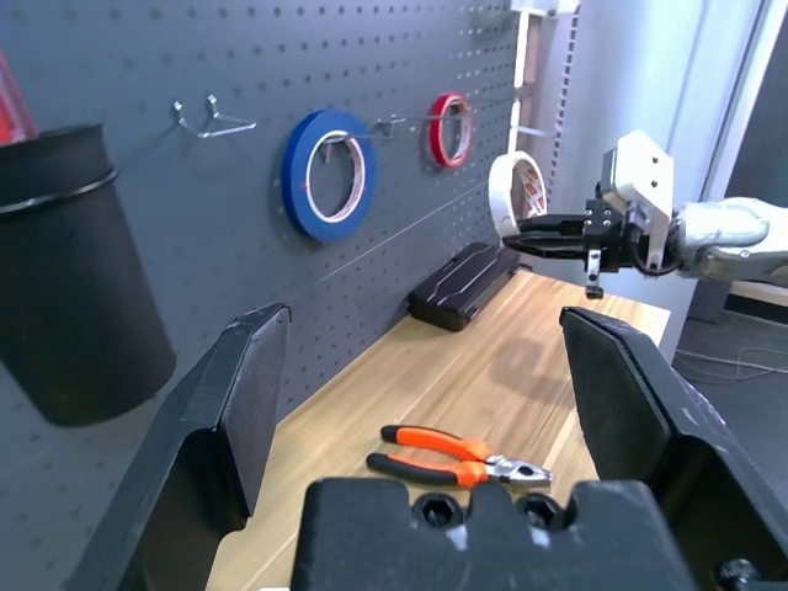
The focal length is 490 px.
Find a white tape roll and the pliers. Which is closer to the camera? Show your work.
White tape roll: pixel (521, 163), depth ≈ 45.3 cm
Pliers: pixel (477, 467), depth ≈ 40.7 cm
Comparison: 40.7 < 45.3
Answer: pliers
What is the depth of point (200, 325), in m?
0.37
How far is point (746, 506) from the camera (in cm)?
6.6
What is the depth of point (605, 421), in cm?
10.0
